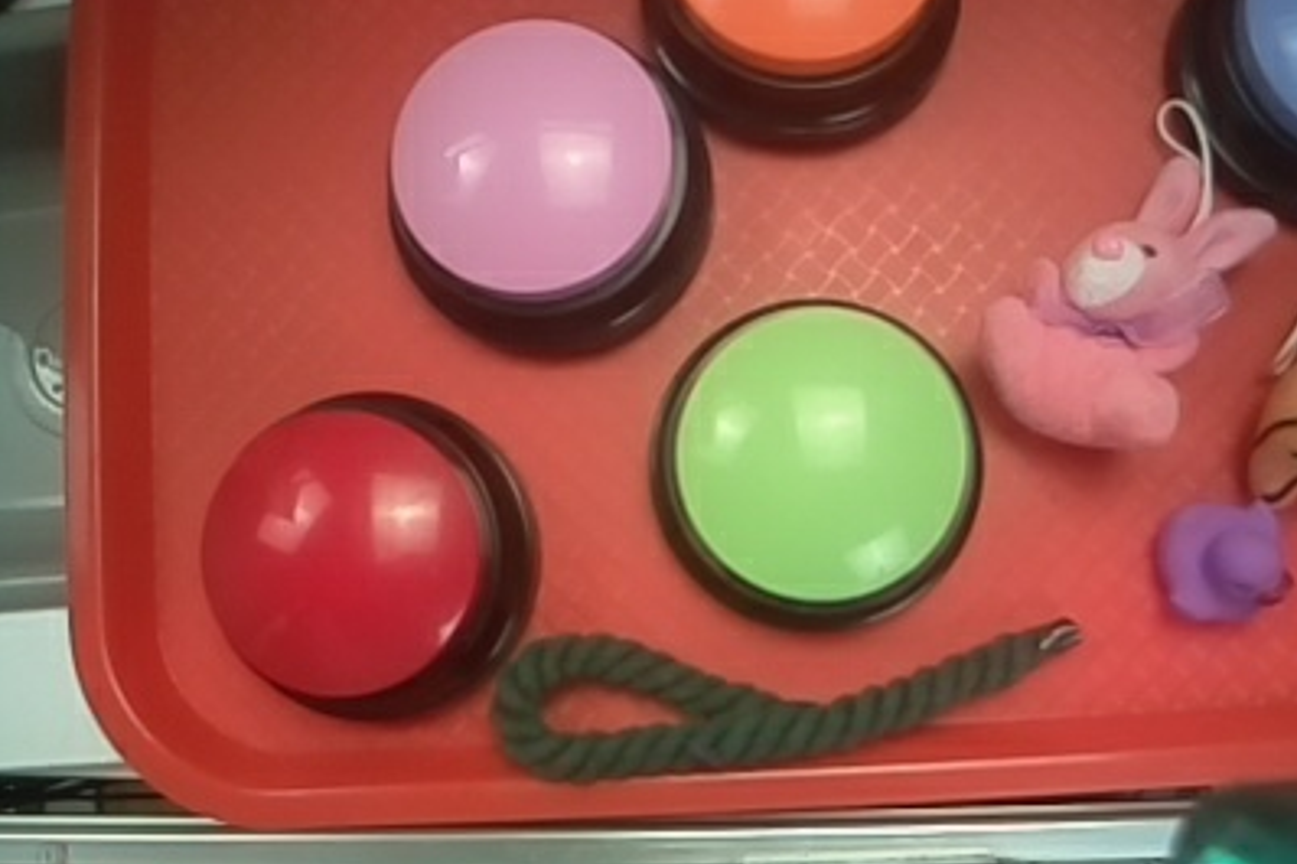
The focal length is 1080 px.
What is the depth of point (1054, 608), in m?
0.295
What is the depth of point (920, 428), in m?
0.266
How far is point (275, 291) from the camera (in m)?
0.298
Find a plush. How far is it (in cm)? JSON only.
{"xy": [1109, 317], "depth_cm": 27.0}
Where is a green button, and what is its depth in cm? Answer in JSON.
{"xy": [822, 458], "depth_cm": 26.4}
